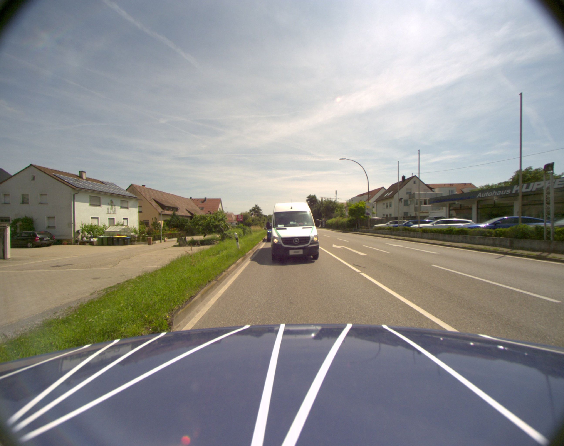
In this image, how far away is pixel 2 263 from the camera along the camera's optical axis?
41.3 ft

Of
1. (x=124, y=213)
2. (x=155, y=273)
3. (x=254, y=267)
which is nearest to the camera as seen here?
(x=254, y=267)

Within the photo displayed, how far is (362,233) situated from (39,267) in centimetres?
2654

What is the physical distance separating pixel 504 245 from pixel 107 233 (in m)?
36.3

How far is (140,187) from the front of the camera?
40851 mm

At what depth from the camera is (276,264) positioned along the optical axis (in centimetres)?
800

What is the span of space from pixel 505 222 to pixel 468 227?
2.49m

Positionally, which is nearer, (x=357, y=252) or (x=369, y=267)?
(x=369, y=267)

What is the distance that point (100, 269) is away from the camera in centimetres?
1073

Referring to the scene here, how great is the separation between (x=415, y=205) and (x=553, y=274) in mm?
43161

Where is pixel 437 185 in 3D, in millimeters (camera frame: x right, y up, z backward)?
(53829, 13895, -68903)

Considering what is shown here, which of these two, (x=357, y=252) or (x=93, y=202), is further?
(x=93, y=202)

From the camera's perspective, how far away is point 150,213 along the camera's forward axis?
39.4 m

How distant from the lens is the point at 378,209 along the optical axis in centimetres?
5429

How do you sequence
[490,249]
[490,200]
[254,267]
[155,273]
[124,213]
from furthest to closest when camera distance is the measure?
[124,213]
[490,200]
[490,249]
[155,273]
[254,267]

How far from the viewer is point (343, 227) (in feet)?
116

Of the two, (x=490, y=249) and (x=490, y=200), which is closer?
(x=490, y=249)

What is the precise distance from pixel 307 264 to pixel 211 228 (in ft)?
54.0

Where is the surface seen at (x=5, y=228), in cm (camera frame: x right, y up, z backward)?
(-1859, -25, -1328)

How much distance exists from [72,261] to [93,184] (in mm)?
19930

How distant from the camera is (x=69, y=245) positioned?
22940mm

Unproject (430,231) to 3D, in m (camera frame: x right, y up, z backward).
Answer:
(10.72, -0.47, -14.37)

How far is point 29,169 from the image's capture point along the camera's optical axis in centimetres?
2292
